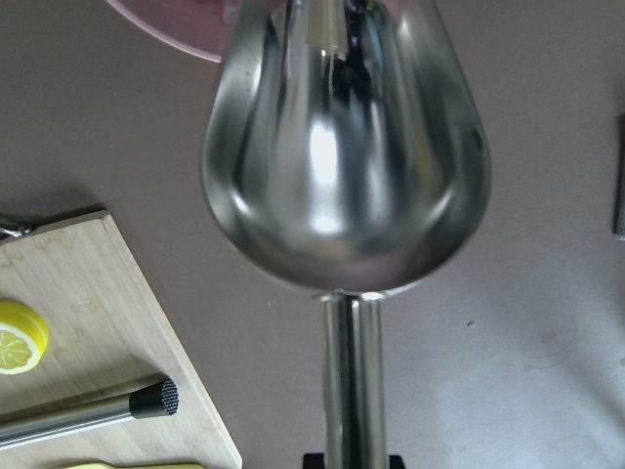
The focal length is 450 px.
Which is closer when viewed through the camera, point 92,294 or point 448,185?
point 448,185

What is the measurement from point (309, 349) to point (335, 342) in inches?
13.22

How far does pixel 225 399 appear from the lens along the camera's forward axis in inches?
18.23

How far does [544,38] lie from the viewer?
316 mm

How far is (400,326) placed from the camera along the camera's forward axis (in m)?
0.432

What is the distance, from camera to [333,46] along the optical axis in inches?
4.90

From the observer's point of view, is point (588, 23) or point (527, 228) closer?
point (588, 23)

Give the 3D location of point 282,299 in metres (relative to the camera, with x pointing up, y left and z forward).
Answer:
(-0.060, 0.028, 0.408)

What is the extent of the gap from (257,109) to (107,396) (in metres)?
0.395

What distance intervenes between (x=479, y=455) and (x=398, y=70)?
54.3 cm

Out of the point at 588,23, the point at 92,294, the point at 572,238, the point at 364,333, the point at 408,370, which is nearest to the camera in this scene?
the point at 364,333

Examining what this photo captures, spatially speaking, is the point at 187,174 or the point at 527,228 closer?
the point at 187,174

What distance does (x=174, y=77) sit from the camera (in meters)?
0.312

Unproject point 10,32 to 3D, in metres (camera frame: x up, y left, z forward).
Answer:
(0.131, 0.198, 0.292)

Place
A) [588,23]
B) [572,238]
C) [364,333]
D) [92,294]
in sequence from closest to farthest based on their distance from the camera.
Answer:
[364,333] → [588,23] → [92,294] → [572,238]

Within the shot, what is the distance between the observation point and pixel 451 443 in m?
0.522

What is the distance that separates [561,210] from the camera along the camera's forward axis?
38.2 centimetres

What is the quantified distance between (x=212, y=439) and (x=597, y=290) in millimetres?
408

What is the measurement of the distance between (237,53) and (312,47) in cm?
2.6

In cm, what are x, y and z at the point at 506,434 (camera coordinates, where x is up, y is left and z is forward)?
(-23.2, -22.2, 52.1)

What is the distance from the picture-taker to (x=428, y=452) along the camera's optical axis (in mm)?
527

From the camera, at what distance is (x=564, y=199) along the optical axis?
1.240 feet

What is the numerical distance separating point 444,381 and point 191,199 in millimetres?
317
